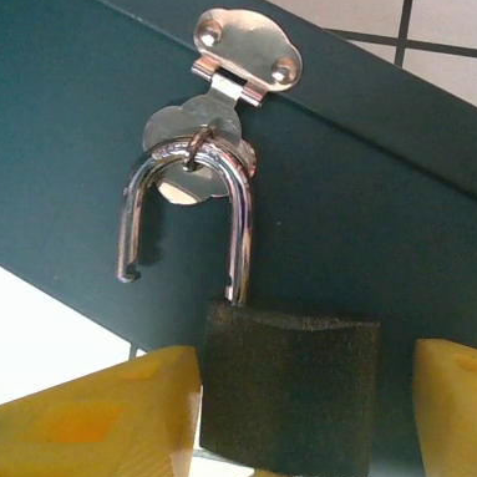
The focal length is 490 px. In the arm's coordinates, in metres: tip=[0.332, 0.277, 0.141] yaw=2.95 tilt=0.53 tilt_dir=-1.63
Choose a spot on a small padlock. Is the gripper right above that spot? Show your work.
Small padlock: pixel (290, 389)
Where the gripper would land: (303, 369)
Error right in the picture ~ -0.002 m
Error up in the picture ~ -0.001 m
Picture right, in the arm's axes = (cos(yaw), sin(yaw)) = (cos(2.95), sin(2.95)) = (-0.982, 0.190)
Picture up, in the arm's axes = (-sin(yaw), cos(yaw)) = (-0.190, -0.982)
Move = error right * picture right + error up * picture up = -0.002 * (-0.982, 0.190) + (-0.001) * (-0.190, -0.982) = (0.002, 0.001) m
Goal = tip + move = (0.332, 0.277) + (0.002, 0.001) = (0.334, 0.278) m
Length of the move = sqrt(0.002**2 + 0.001**2) = 0.002 m
Lined up (within 0.02 m)? 0.002 < 0.02, so yes
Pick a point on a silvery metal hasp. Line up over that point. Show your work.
Silvery metal hasp: pixel (247, 52)
Where the gripper would land: (303, 369)
Error right in the picture ~ -0.011 m
Error up in the picture ~ 0.062 m
Picture right, in the arm's axes = (cos(yaw), sin(yaw)) = (cos(2.95), sin(2.95)) = (-0.982, 0.190)
Picture up, in the arm's axes = (-sin(yaw), cos(yaw)) = (-0.190, -0.982)
Move = error right * picture right + error up * picture up = -0.011 * (-0.982, 0.190) + 0.062 * (-0.190, -0.982) = (-0.001, -0.063) m
Goal = tip + move = (0.332, 0.277) + (-0.001, -0.063) = (0.331, 0.214) m
Length of the move = sqrt((-0.001)**2 + (-0.063)**2) = 0.063 m
Already lined up (within 0.02 m)? 0.063 >= 0.02, so no
